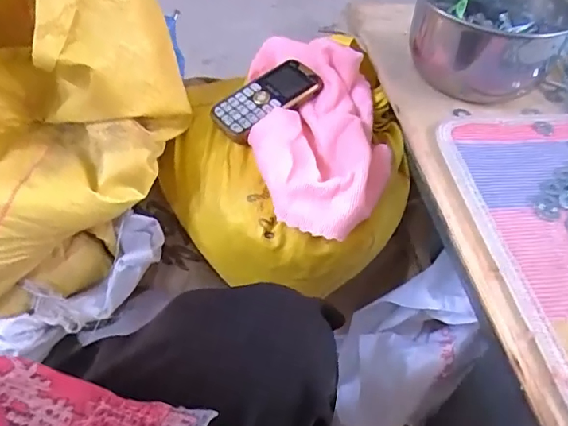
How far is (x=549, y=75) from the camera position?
21.36 inches

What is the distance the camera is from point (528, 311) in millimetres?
342

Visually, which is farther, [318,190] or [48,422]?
[318,190]

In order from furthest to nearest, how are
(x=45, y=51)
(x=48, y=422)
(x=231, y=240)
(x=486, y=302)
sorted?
(x=231, y=240), (x=45, y=51), (x=486, y=302), (x=48, y=422)

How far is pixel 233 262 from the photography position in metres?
0.535

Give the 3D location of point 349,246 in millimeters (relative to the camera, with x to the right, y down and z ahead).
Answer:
(68, 35, 509)

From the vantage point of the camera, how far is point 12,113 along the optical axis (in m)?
0.543

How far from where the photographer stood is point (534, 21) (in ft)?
1.881

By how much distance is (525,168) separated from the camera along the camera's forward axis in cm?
44.2

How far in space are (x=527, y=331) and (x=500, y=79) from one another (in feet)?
0.934

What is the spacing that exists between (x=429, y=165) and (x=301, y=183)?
12.3 centimetres

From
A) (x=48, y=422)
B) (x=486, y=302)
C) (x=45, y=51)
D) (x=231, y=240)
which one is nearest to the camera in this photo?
(x=48, y=422)

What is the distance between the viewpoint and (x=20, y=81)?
52.4 centimetres

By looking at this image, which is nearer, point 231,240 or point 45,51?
point 45,51

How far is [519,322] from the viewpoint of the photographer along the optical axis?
1.112 feet

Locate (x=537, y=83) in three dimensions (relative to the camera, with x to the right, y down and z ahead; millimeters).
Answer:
(285, -146, 538)

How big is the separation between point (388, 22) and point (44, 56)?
43.3 centimetres

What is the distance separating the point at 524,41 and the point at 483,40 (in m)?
0.039

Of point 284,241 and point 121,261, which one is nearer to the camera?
point 284,241

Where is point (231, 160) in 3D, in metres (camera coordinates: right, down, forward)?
(-0.055, -0.057, 0.527)

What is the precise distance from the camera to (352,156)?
0.497m

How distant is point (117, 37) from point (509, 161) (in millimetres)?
389

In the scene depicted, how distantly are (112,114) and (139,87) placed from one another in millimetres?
38
